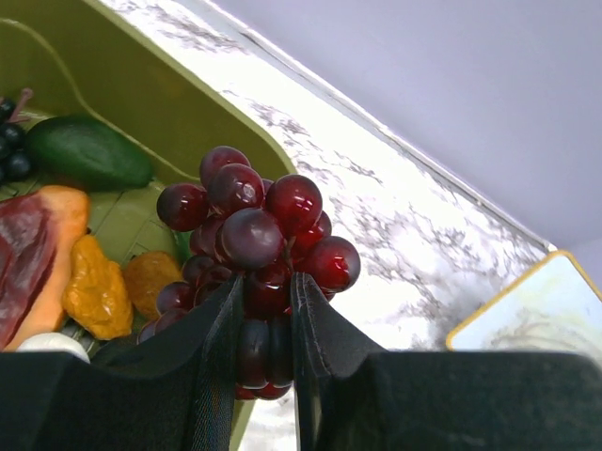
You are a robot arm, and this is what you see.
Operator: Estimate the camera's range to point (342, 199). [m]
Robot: 0.58
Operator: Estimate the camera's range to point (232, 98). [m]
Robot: 0.51
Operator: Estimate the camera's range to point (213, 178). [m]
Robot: 0.16
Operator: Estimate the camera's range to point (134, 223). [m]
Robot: 0.38
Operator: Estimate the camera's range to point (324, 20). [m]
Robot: 0.54
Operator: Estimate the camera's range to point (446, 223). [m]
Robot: 0.71
